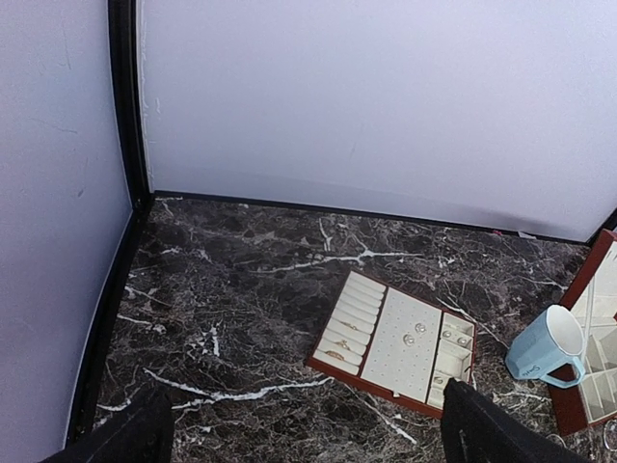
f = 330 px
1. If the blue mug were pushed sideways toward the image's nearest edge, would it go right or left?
right
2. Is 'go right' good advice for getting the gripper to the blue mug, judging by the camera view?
yes
